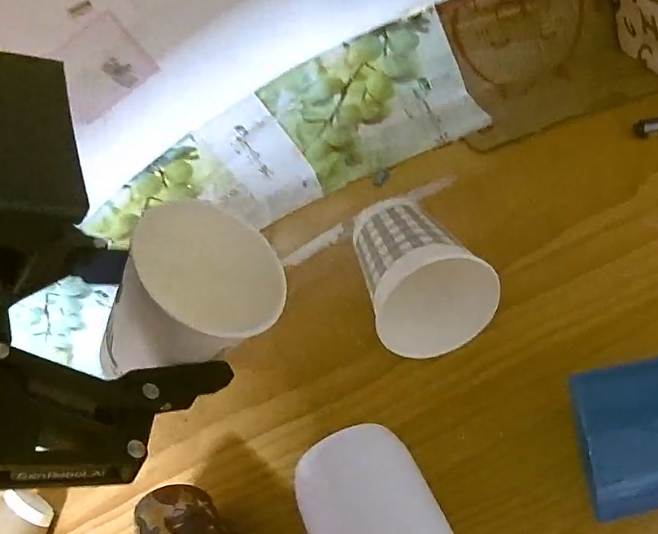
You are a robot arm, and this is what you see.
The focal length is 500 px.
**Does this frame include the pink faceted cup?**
No.

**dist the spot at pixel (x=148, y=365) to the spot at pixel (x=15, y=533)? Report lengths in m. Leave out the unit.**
0.314

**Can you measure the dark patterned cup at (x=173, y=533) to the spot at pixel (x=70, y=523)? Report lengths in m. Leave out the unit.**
0.216

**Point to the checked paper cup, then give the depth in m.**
(x=422, y=280), 0.260 m

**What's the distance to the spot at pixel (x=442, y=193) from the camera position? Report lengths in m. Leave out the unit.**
0.377

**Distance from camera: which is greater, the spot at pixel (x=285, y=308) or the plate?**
Not found.

